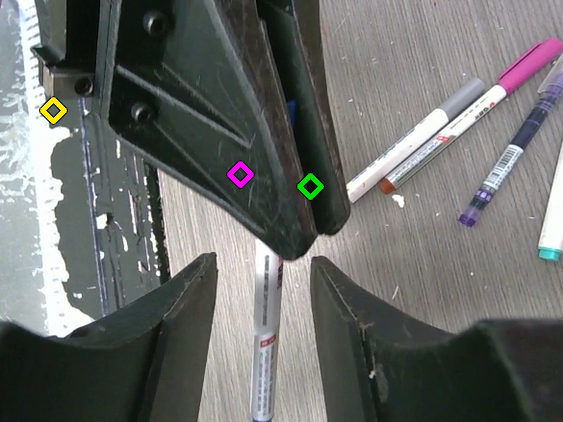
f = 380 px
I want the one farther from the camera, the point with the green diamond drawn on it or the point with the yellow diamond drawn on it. The point with the yellow diamond drawn on it
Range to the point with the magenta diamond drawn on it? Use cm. 12cm
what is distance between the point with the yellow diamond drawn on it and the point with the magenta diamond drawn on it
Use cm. 34cm
